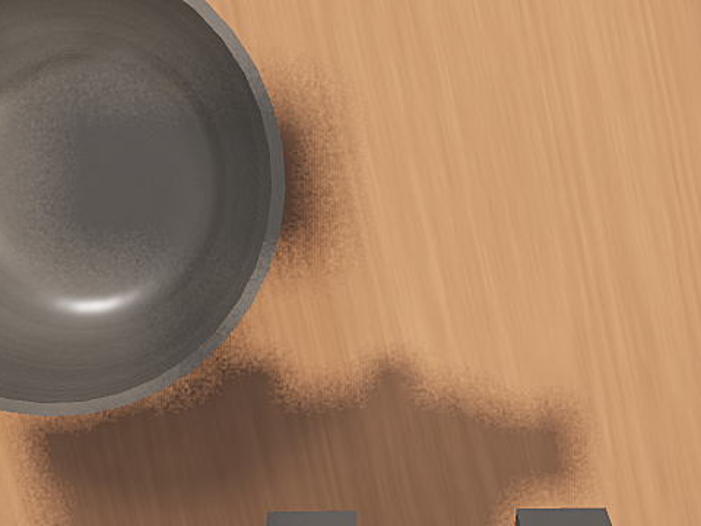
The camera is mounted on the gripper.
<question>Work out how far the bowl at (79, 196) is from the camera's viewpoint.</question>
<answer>~0.219 m</answer>
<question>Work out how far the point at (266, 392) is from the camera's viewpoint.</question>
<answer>~0.225 m</answer>
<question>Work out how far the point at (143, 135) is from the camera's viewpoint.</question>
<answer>~0.217 m</answer>
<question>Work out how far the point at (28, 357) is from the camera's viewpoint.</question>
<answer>~0.209 m</answer>
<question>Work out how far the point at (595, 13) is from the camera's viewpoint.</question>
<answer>~0.215 m</answer>
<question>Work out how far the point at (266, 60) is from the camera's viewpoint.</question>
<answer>~0.219 m</answer>
